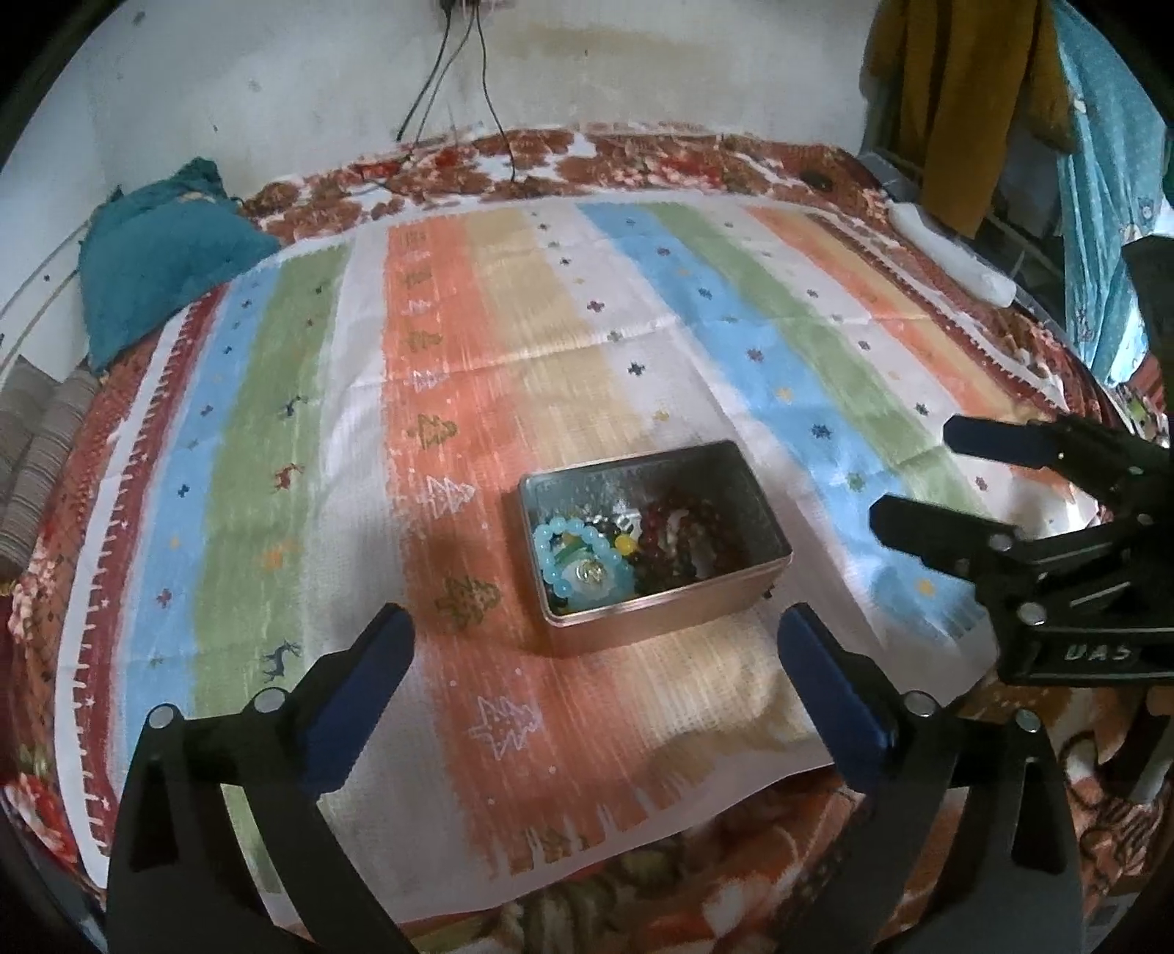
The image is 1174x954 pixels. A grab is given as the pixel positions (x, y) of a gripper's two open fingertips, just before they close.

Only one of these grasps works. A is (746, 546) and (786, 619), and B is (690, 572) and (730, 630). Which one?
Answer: B

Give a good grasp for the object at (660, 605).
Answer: [[638, 573], [708, 649]]

